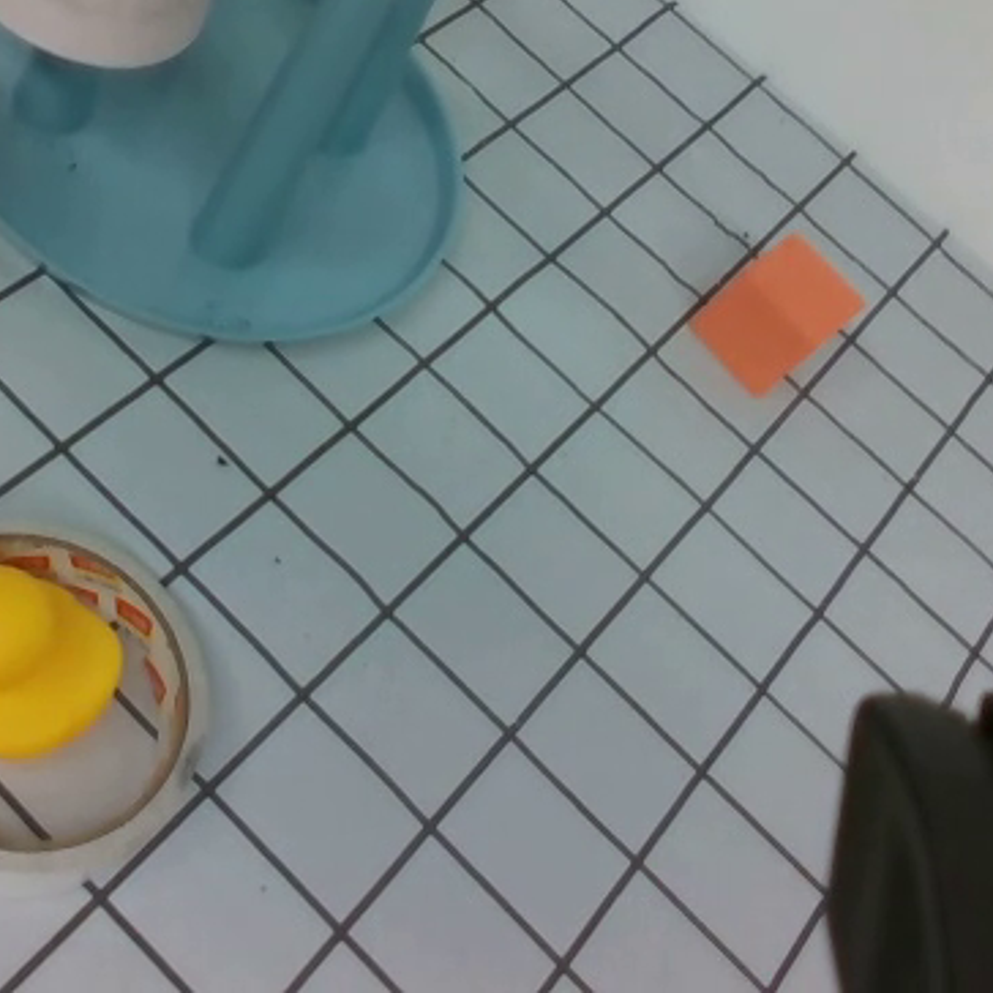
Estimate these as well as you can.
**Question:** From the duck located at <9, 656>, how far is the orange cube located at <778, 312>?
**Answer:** 29.9 centimeters

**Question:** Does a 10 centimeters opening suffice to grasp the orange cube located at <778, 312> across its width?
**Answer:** yes

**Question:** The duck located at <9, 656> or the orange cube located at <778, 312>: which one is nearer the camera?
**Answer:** the duck

